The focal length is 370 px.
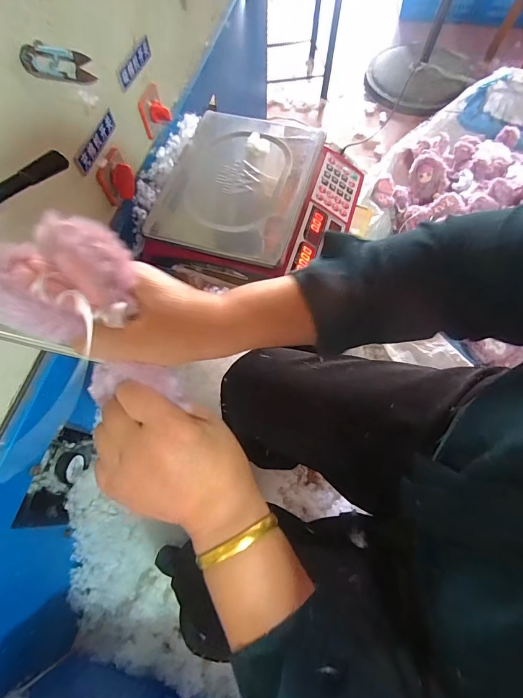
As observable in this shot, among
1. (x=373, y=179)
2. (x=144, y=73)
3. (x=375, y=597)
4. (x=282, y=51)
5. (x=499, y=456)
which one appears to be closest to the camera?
(x=499, y=456)

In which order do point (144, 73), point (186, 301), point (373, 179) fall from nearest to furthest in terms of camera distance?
point (186, 301)
point (144, 73)
point (373, 179)

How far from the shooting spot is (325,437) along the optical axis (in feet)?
1.518

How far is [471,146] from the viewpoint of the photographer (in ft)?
3.793

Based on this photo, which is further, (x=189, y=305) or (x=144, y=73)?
(x=144, y=73)

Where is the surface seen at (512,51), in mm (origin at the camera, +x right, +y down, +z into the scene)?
(1204, -1427, 1765)

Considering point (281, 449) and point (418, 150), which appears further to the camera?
point (418, 150)

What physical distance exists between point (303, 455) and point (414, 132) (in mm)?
1246

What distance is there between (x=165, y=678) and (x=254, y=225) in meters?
0.843

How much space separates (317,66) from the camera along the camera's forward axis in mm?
1496

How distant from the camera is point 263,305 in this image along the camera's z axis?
0.269 m

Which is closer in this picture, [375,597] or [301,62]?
[375,597]

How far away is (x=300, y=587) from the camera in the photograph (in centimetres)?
25.2

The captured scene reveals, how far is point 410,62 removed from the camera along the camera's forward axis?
4.853 feet

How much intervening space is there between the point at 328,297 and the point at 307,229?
0.357m

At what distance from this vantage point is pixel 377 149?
1390mm

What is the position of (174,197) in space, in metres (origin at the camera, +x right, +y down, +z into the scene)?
(-0.140, -0.244, 0.593)

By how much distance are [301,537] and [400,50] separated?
1.943 m

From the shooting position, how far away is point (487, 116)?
1365mm

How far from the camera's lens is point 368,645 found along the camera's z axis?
0.357 m

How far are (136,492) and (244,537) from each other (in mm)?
79

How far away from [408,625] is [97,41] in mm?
757

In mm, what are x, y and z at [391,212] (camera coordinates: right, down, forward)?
(410, -431, 1162)
